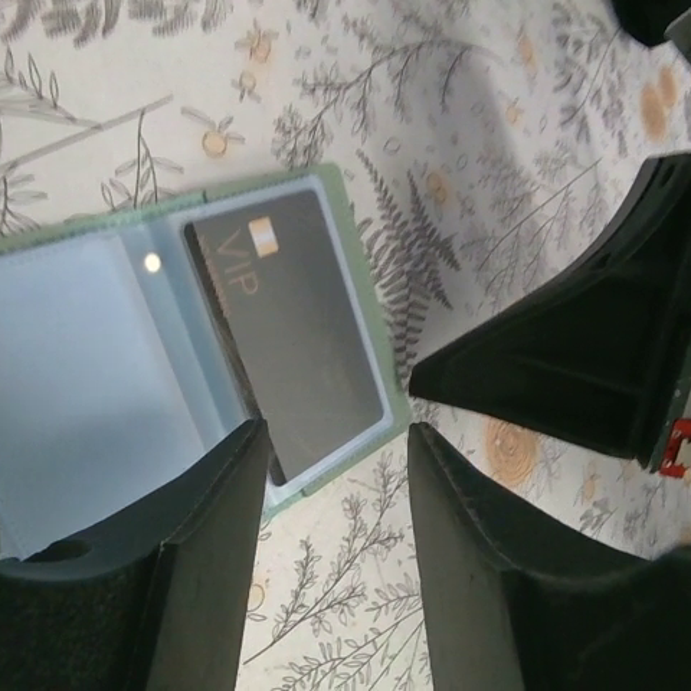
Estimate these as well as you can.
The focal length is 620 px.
**Question:** If the photo is flipped horizontally, on which side of the wallet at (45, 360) would the dark VIP card at (265, 258) appear: right or left?
**Answer:** left

**Question:** To keep clear of the wallet, which way should the gripper head, right or left, from the camera's view?
**Answer:** right

